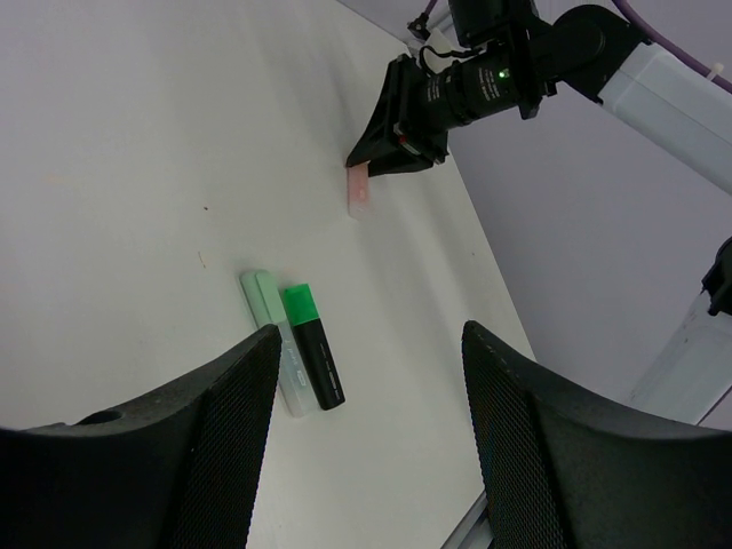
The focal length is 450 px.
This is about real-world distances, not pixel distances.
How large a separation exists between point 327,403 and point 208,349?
0.354 feet

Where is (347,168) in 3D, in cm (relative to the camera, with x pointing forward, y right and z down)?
(52.3, -3.0, -12.6)

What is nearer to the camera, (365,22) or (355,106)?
(355,106)

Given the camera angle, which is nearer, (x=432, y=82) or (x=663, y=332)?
(x=432, y=82)

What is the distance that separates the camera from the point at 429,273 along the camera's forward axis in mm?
589

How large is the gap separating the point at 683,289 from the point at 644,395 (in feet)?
1.190

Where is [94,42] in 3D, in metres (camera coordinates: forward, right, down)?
(0.324, -0.203, -0.171)

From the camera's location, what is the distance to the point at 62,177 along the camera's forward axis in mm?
273

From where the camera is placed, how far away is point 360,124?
593 mm

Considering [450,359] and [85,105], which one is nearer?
[85,105]

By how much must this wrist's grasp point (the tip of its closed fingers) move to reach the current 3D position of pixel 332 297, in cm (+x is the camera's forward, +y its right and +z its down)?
(27.6, -3.6, 0.2)

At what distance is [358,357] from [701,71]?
367 mm

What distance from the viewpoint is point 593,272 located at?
0.773m

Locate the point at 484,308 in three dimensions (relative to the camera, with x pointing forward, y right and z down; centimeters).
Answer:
(68.7, 17.1, 4.9)

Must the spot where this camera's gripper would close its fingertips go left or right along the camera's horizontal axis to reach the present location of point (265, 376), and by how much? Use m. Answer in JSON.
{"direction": "left", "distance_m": 0.029}

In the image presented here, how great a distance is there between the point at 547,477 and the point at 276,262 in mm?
333

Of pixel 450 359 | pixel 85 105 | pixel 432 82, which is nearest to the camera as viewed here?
pixel 85 105

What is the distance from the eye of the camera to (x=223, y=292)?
0.334 meters

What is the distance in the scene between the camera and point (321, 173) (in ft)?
1.588

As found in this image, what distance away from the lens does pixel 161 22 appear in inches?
15.08

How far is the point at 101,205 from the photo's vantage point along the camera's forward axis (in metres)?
0.285

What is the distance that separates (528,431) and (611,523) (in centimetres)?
2.5

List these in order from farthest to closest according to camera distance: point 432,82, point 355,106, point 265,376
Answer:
1. point 355,106
2. point 432,82
3. point 265,376

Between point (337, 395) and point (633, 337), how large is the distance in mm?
602

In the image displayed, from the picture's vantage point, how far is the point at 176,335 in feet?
0.961

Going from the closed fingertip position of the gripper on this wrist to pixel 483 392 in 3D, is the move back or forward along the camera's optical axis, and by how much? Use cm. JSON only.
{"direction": "back", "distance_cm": 3.0}

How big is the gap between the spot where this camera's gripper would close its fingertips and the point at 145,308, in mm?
196
